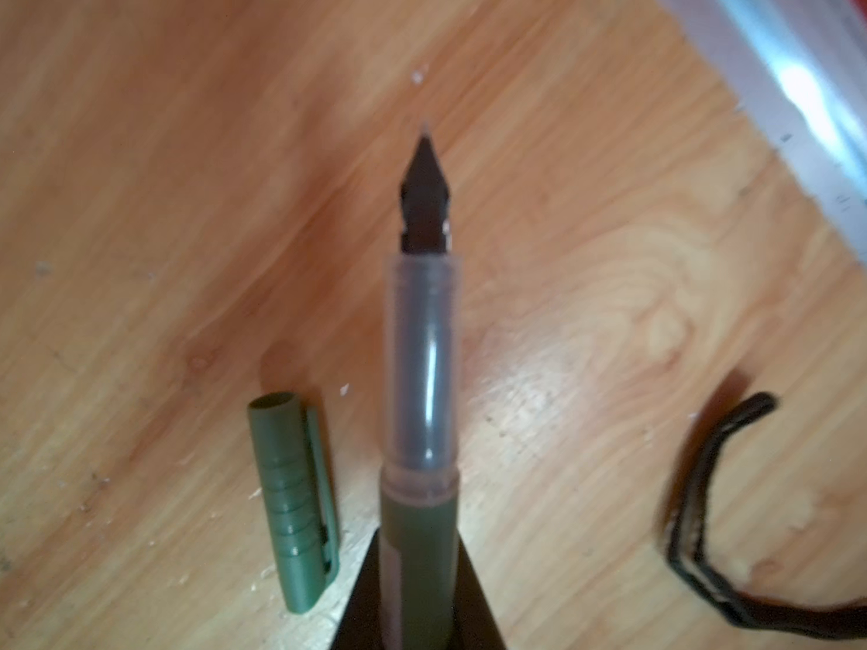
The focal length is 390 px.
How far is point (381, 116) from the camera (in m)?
0.10
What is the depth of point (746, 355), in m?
0.12
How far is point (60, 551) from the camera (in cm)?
11.5
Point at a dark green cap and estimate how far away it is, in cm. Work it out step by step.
Location: (296, 508)
Endpoints: (278, 392), (319, 599)
Size in pixels = √((319 − 278)² + (599 − 392)²) = 211 px
Physical size ≈ 5.7 cm
Depth = focal length × physical size ÷ size in pixels = 390 × 5.7 ÷ 211 = 10.5 cm
